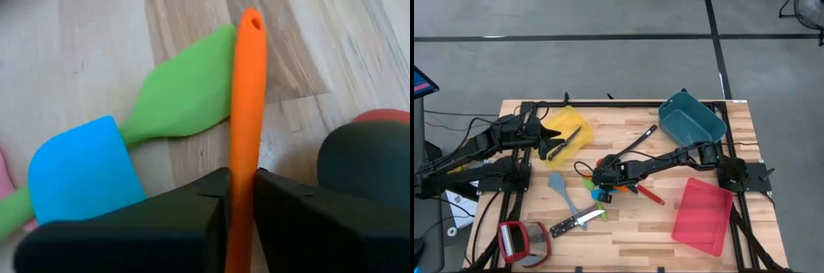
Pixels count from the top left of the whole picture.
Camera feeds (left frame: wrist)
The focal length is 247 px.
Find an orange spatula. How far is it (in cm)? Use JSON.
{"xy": [244, 90], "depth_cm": 10.2}
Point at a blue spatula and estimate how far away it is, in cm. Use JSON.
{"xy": [83, 178], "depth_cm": 9.1}
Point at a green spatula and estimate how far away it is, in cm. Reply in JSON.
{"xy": [182, 95], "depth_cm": 11.0}
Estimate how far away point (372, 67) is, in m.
0.125
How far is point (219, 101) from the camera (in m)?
0.111
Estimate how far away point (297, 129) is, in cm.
11.6
